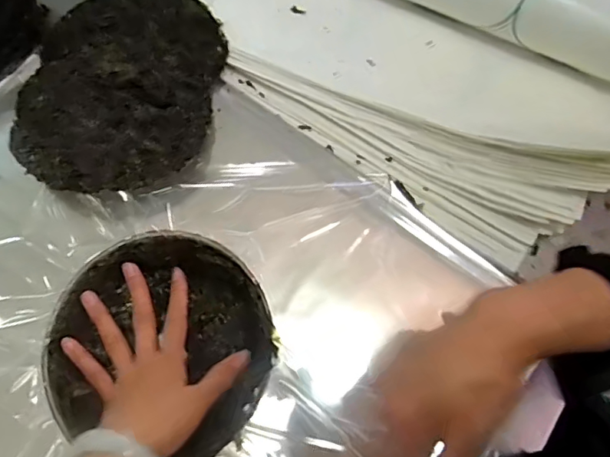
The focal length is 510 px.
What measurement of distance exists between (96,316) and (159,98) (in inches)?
8.78

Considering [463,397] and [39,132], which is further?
[39,132]

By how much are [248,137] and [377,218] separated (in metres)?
0.16

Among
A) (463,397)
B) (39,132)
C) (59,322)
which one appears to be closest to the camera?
(463,397)

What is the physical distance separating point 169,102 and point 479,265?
13.50 inches

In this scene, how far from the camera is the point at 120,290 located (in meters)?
0.45

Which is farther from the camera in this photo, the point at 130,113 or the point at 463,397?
the point at 130,113

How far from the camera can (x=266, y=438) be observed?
44.5cm

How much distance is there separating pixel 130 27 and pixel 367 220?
344 mm

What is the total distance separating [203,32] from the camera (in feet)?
1.82

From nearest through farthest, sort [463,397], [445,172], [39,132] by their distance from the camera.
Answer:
[463,397], [39,132], [445,172]

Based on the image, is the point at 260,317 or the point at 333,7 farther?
the point at 333,7

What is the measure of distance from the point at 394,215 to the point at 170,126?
238mm

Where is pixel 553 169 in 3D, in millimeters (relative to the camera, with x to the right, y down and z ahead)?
(234, -58, 500)

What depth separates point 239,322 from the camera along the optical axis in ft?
1.49

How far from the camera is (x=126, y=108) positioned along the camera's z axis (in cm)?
50.0

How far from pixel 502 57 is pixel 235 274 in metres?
0.39

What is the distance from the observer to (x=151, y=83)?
517 mm

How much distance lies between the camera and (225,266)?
0.45m

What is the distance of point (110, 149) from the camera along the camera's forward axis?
0.48 meters

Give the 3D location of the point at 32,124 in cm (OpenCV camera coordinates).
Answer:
(-26.8, -10.2, 47.7)

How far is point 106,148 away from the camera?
47.8 centimetres

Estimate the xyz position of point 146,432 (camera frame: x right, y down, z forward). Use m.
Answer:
(-0.116, 0.146, 0.378)
